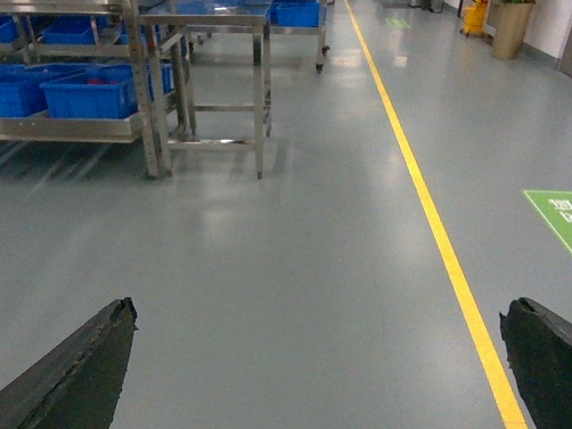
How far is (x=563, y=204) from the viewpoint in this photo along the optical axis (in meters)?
2.128

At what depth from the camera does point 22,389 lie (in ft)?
0.230

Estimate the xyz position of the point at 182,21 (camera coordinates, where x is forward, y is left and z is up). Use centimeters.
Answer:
(191.7, 43.8, 82.4)

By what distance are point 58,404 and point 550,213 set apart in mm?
2327

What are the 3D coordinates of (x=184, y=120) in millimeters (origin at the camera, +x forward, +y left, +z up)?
(2774, 623, 579)

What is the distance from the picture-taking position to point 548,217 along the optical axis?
6.652 feet

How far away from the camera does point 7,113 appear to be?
6.784 feet

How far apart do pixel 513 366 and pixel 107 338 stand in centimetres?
8.3

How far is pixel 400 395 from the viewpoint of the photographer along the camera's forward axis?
1244 mm

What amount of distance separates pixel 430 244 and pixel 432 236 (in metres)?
0.063

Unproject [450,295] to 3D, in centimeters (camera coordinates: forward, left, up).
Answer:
(159.2, -56.5, -27.9)

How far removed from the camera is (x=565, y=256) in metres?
1.780

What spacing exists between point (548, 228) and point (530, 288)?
460mm

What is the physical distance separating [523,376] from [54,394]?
0.088 metres

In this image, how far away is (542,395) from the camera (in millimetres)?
90

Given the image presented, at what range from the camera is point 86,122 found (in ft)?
6.619

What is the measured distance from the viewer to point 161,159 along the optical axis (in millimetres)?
2345
